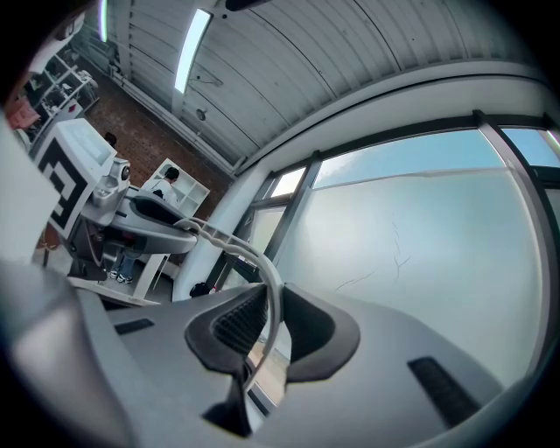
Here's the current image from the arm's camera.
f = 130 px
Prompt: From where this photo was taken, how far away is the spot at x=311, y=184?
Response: It's about 129cm away.

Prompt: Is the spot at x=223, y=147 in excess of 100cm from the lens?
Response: yes

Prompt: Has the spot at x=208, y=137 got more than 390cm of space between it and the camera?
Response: no

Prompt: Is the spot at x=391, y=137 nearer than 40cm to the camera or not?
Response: no

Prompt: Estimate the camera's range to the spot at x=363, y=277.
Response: 56cm, roughly.

